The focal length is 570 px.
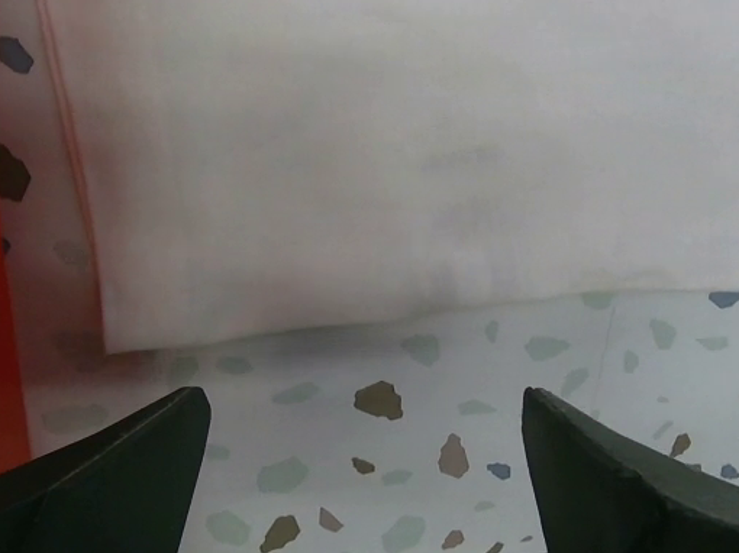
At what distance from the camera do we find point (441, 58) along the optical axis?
0.553 feet

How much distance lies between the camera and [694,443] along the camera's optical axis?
0.753ft

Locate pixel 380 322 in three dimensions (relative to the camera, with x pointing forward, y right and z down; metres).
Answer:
(0.193, 0.004, 0.016)

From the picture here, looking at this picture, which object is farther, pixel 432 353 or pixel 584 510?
pixel 432 353

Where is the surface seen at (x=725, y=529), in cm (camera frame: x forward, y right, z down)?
(5.8, 3.9, 2.8)

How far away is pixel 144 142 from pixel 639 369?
7.54 inches

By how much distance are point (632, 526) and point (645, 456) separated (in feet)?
0.06

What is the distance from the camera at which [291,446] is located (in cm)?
20.3

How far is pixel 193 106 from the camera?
164 mm

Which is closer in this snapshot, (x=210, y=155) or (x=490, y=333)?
(x=210, y=155)

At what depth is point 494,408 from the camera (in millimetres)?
210

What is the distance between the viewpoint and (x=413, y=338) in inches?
7.73

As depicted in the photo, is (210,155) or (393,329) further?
(393,329)

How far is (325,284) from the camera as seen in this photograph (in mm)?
186

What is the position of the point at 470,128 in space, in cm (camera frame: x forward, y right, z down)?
(17.6, 3.1, -4.6)

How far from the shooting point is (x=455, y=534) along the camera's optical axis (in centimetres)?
22.7

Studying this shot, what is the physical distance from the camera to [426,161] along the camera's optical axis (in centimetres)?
17.7

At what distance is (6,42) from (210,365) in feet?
0.35

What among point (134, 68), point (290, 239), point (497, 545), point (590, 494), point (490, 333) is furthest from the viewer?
point (497, 545)

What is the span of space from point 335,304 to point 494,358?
6.2cm

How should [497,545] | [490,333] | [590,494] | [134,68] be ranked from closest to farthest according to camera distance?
[590,494] < [134,68] < [490,333] < [497,545]

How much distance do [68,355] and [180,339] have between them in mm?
35

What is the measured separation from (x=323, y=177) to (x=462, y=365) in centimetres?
8.3
